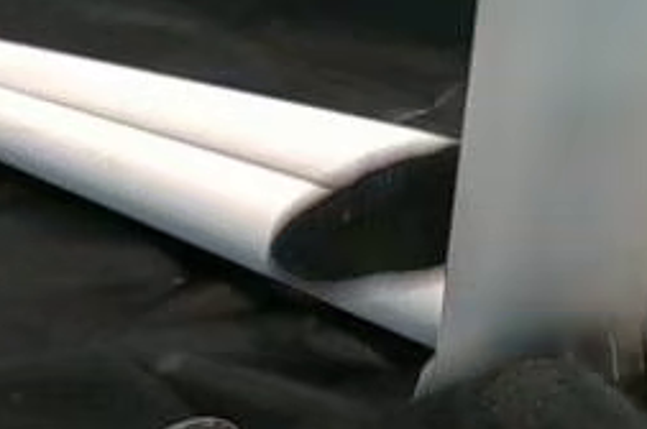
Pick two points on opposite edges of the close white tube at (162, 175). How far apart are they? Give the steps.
True size ≈ 2.9 cm
Opposite edges: (143, 221), (177, 141)
Apparent size = √((177 − 143)² + (221 − 141)²) = 87 px
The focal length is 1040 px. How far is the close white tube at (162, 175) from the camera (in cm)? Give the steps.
Depth = focal length × true size ÷ apparent size = 1040 × 2.9 ÷ 87 = 34.7 cm
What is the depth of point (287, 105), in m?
0.345
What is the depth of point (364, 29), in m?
0.415
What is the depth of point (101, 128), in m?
0.356
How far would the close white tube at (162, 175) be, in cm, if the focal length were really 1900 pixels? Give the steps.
Depth = focal length × true size ÷ apparent size = 1900 × 2.9 ÷ 87 = 63.3 cm
